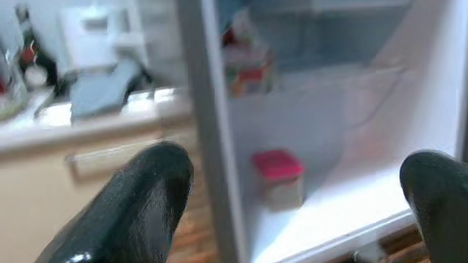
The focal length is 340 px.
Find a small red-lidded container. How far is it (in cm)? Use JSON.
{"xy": [280, 171], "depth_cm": 48.6}
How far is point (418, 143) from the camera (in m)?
0.578
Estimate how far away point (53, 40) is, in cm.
85.7
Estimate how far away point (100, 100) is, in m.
0.700
